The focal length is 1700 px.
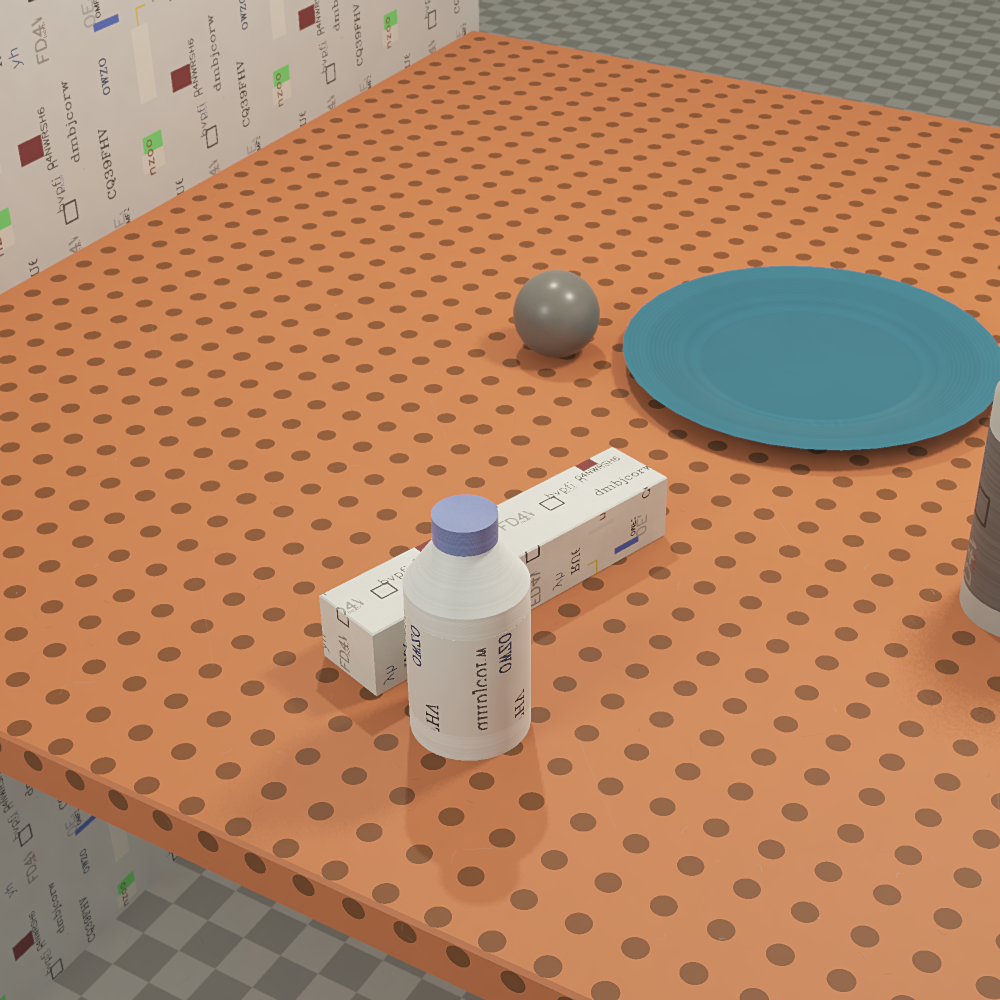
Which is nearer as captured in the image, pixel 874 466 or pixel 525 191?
pixel 874 466

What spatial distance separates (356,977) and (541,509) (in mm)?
736

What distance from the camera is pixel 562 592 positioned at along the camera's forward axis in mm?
906

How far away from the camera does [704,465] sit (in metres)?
1.007

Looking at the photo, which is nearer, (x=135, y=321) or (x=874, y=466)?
(x=874, y=466)

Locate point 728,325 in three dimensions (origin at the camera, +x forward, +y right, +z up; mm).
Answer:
(1142, 154, 117)

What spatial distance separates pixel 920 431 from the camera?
39.77 inches

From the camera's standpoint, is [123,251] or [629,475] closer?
[629,475]

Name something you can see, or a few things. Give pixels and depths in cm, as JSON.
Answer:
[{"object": "box", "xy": [537, 527], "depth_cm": 88.7}, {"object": "plate", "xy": [813, 357], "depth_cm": 110.5}]

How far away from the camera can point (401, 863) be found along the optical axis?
745 millimetres

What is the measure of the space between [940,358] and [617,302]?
22.5 centimetres

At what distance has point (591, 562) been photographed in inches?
35.88

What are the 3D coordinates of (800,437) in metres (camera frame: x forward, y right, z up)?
(1.008, 0.178, 0.037)

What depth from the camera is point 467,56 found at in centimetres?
159.7

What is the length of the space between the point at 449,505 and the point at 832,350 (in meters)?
0.438

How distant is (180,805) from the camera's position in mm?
776

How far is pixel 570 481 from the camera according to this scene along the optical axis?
0.923 metres

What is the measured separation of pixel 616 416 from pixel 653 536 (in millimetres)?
135
